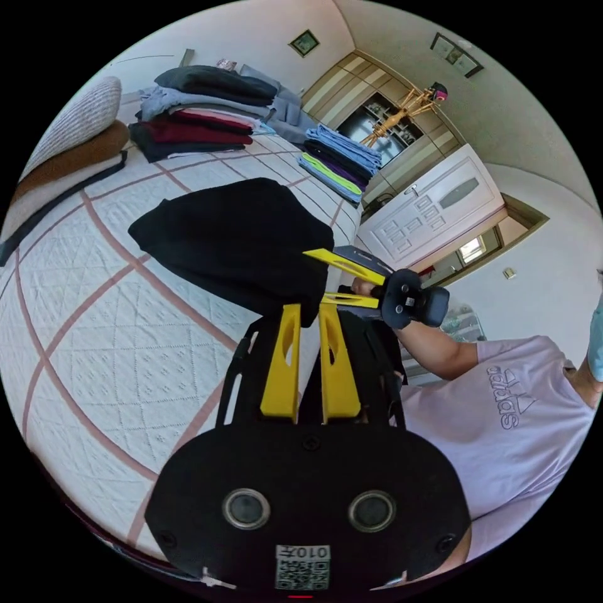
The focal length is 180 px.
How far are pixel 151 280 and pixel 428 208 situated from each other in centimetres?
301.5

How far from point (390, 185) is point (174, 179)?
13.878ft

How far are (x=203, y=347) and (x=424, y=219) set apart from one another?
299.2cm

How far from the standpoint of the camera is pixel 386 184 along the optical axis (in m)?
3.051

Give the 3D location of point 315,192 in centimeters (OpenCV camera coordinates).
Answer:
(6.2, -55.8, 74.5)

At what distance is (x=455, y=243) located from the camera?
1.981m

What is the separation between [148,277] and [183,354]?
0.446 ft

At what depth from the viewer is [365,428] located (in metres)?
0.050

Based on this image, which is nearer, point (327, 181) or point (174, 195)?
point (174, 195)

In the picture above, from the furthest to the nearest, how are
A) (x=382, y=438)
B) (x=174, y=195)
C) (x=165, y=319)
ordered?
(x=174, y=195)
(x=165, y=319)
(x=382, y=438)

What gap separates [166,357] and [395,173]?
451.7 centimetres

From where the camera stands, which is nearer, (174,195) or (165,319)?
(165,319)

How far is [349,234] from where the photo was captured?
2.478 feet

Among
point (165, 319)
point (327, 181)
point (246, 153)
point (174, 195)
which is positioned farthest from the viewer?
point (327, 181)

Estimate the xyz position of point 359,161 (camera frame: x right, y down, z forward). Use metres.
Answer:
(0.320, -0.830, 0.760)

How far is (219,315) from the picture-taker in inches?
10.41

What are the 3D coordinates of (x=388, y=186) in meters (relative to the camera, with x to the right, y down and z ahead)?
(1.875, -2.657, 3.060)

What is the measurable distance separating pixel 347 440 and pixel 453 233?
312.7 cm

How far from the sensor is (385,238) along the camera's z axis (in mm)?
2548

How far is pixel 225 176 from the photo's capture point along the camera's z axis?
0.425m

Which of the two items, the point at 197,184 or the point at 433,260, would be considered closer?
the point at 197,184

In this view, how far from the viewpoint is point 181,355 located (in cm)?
20.6

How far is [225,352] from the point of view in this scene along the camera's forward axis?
247 mm
